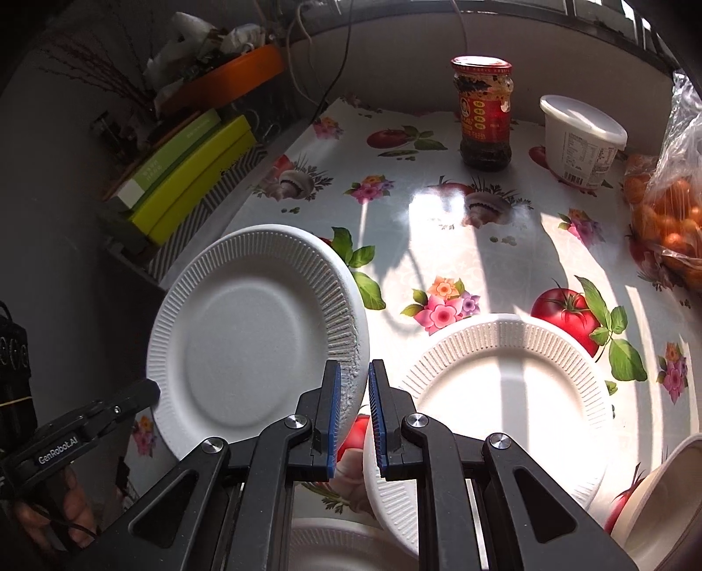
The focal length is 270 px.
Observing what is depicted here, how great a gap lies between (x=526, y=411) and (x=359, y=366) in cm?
12.4

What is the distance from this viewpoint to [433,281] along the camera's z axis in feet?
0.71

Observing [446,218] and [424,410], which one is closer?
[424,410]

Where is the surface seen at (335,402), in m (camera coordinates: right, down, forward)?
(-0.005, 0.038, 0.093)

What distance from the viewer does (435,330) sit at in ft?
0.64

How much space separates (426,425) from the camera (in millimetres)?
76

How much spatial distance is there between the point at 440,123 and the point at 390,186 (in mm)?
196

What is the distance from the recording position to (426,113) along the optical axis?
0.39 meters

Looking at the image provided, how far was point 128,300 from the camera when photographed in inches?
26.23

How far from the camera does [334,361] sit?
122 millimetres

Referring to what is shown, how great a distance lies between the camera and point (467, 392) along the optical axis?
0.537 ft

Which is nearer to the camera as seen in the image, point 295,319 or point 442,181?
point 295,319

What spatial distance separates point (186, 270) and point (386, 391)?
177 millimetres

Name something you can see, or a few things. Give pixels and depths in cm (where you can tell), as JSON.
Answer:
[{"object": "pale bowl", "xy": [658, 505]}, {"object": "red sauce jar", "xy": [485, 114], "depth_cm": 20.7}, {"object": "white lidded tub", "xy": [579, 141]}]

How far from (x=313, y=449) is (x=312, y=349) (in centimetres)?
7.5

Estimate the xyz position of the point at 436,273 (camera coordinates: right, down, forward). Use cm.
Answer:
(7.2, -2.0, 21.8)

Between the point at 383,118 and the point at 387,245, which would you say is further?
the point at 383,118

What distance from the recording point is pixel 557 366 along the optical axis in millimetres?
145
